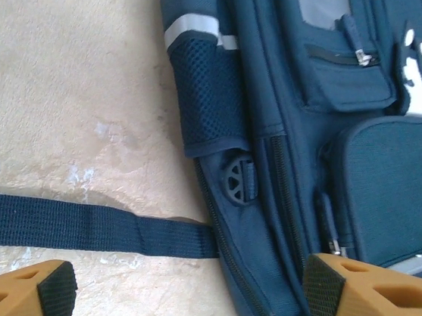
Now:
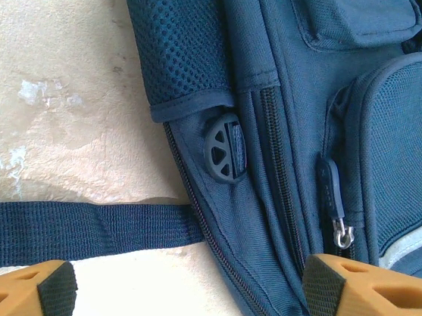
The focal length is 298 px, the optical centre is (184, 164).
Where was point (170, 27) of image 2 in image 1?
[205, 92]
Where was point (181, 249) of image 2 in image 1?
[196, 262]
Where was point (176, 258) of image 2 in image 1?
[191, 269]
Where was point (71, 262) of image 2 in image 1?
[114, 257]
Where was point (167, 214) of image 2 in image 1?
[187, 230]
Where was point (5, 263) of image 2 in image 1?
[75, 246]
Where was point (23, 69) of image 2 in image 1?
[99, 115]
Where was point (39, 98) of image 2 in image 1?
[107, 135]
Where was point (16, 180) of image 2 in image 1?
[85, 190]
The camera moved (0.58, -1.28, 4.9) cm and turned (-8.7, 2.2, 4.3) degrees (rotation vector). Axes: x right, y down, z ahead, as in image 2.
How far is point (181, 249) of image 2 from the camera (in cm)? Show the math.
In image 1: (196, 262)
Lens distortion: small
Corrected for the turn = (196, 262) rotated by (8.7, -2.2, -4.3) degrees = (190, 213)
Shift in y = 213 - 249 = -36 px
Pixels from centre = 213 - 164 = 49 px
Depth = (focal length · move down - pixels from centre · move ahead) / shift = (298 · (-1.28) - 49 · 4.9) / (-36) = (-381.44 - 240.1) / (-36) = -621.54 / (-36) = 17.3 cm
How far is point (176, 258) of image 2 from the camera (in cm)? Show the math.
In image 1: (191, 269)
Lens distortion: small
Corrected for the turn = (191, 269) rotated by (8.7, -2.2, -4.3) degrees = (185, 220)
Shift in y = 220 - 258 = -38 px
Pixels from centre = 220 - 164 = 56 px
Depth = (focal length · move down - pixels from centre · move ahead) / shift = (298 · (-1.28) - 56 · 4.9) / (-38) = (-381.44 - 274.4) / (-38) = -655.84 / (-38) = 17.3 cm
